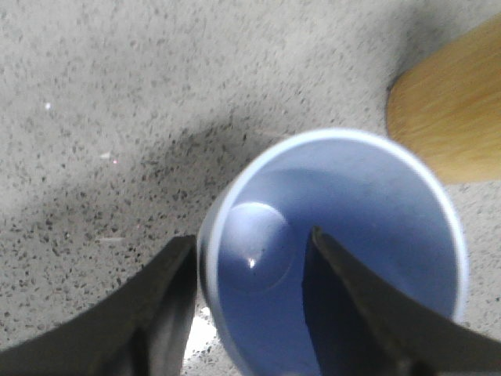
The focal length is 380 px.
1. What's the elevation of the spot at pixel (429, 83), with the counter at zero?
It's 3.8 cm up.
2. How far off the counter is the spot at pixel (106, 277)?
It's 0.0 cm up.
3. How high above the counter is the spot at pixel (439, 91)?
It's 4.7 cm up.
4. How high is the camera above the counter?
It's 20.4 cm up.
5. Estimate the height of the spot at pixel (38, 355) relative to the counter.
Its height is 13.4 cm.
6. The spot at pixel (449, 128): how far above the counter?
It's 4.9 cm up.
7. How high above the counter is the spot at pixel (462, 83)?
It's 6.2 cm up.
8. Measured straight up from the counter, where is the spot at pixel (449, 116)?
It's 5.2 cm up.
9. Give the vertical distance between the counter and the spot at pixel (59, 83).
Its height is 0.0 cm.
